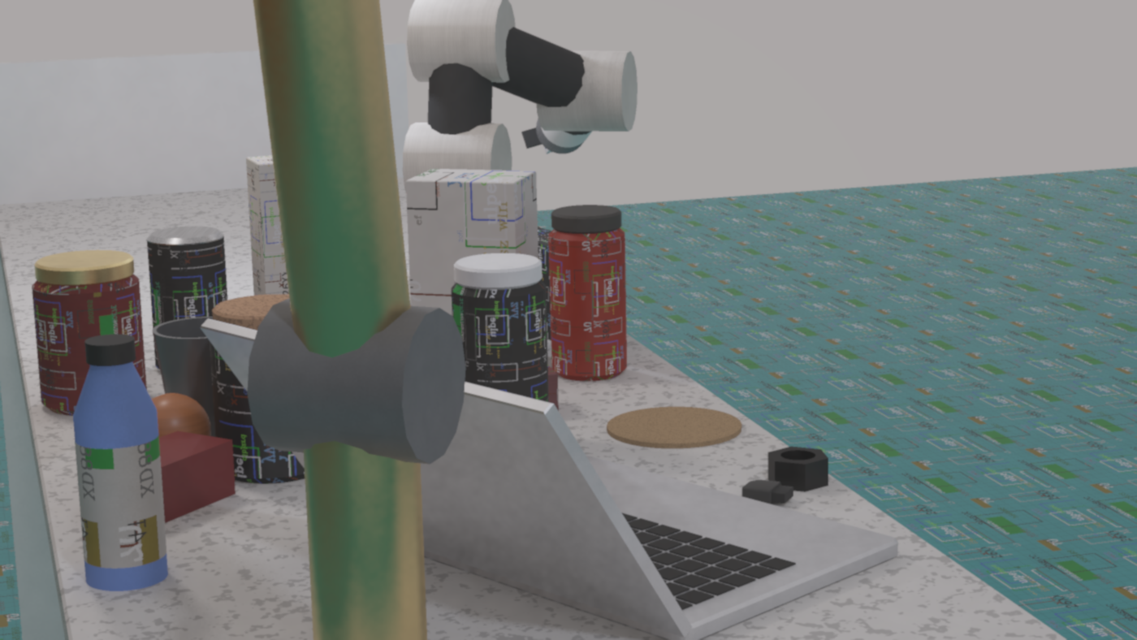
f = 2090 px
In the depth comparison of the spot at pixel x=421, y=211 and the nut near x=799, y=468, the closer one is the nut near x=799, y=468.
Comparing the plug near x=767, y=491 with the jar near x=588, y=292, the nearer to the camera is the plug.
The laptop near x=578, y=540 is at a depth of one hundred seventeen centimetres.
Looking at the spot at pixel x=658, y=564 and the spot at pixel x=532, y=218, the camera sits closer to the spot at pixel x=658, y=564.
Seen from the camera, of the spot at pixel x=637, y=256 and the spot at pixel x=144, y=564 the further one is the spot at pixel x=637, y=256.
